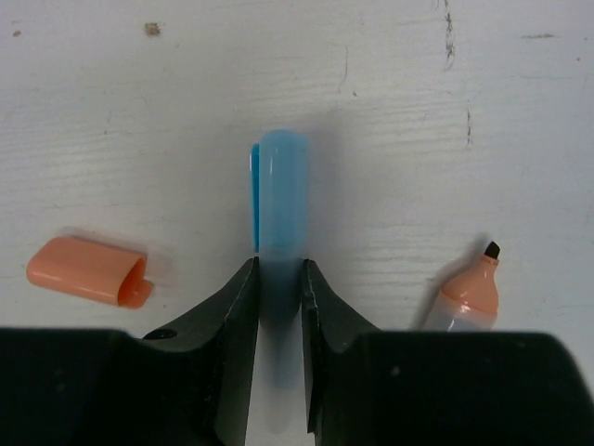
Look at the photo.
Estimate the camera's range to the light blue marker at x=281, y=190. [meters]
0.130 m
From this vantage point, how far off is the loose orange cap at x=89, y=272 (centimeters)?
14.3 cm
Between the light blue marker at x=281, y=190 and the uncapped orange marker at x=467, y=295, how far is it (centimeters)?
8.2 cm
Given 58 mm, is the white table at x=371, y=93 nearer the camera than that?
No
